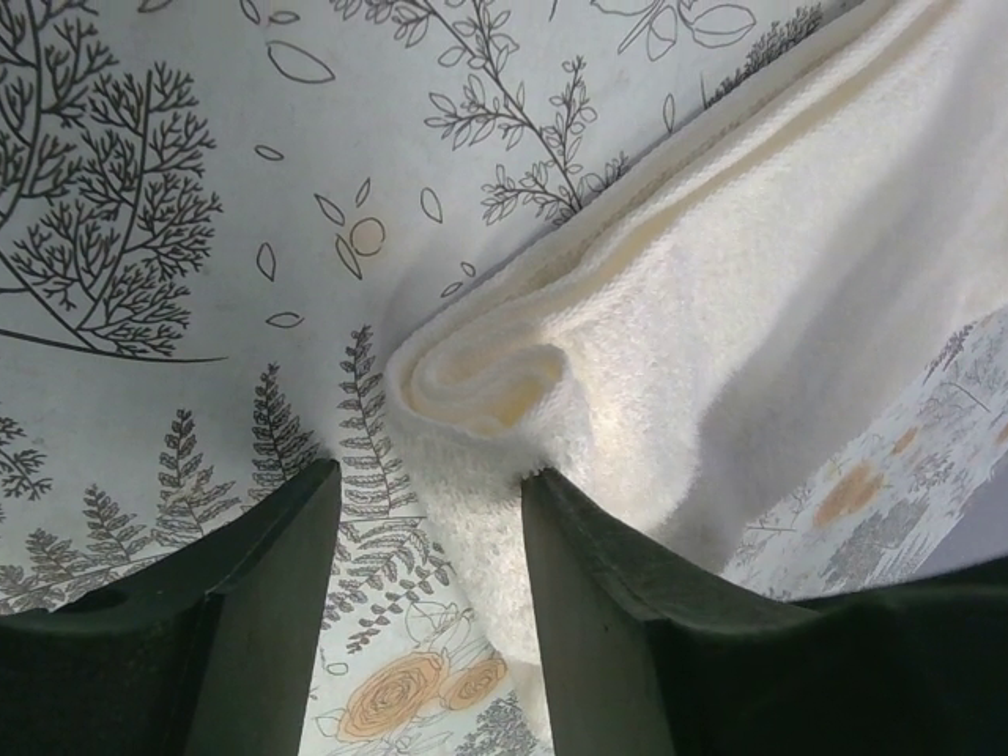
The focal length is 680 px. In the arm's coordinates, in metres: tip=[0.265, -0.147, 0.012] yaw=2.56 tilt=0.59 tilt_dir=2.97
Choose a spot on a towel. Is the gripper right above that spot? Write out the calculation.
Towel: pixel (693, 339)
Spot straight below the gripper: (424, 469)
Gap right in the picture ≈ 0.082 m
Gap up in the picture ≈ 0.007 m
Picture right, in the arm's axes = (cos(yaw), sin(yaw)) = (cos(2.56), sin(2.56)) = (-0.836, 0.549)
Picture up, in the arm's axes = (-sin(yaw), cos(yaw)) = (-0.549, -0.836)
Move = gap right · picture right + gap up · picture up = 0.082 · (-0.836, 0.549) + 0.007 · (-0.549, -0.836) = (-0.072, 0.039) m
New position = tip + move = (0.265, -0.147) + (-0.072, 0.039) = (0.193, -0.108) m
Length of the move = √((-0.072)² + 0.039²) = 0.082 m
Lined up (within 0.02 m)? 0.082 ≥ 0.02, so no
